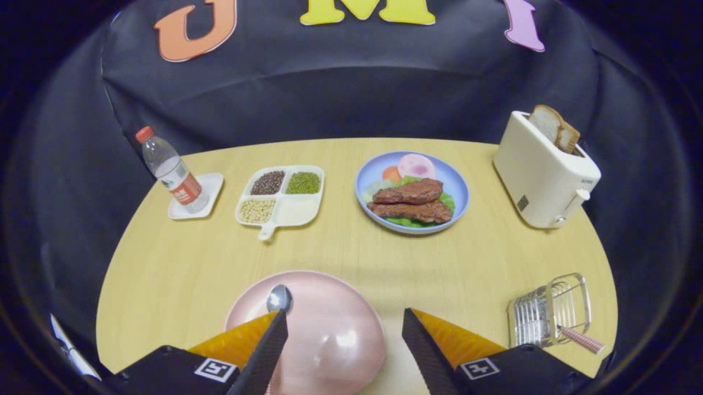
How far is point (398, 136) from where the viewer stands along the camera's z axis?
0.682 m

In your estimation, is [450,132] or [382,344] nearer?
[382,344]

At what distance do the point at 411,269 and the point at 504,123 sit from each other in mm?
674

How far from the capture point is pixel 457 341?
0.275 ft

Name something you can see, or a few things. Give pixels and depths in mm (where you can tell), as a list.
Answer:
- pink plate [329,353]: 213 mm
- water bottle [171,172]
- spoon [279,298]: 264 mm
- pink striped handle [581,340]
- white toaster [543,168]
- wire cutlery holder [550,312]

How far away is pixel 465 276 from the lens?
28.8 centimetres

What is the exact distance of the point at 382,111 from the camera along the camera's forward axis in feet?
2.022

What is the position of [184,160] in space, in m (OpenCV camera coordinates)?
(-0.529, -0.151, 0.585)

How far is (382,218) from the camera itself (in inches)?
14.27

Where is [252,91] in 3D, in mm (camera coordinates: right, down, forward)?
(-280, -357, 551)

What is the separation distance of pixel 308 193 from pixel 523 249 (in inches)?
15.68

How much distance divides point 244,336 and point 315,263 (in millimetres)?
234

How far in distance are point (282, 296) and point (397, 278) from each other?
160mm

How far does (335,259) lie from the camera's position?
32.6 cm

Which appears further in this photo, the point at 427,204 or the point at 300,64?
the point at 300,64

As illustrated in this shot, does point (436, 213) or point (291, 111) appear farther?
point (291, 111)

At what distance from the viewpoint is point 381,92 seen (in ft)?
1.880

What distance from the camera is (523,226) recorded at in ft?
1.109
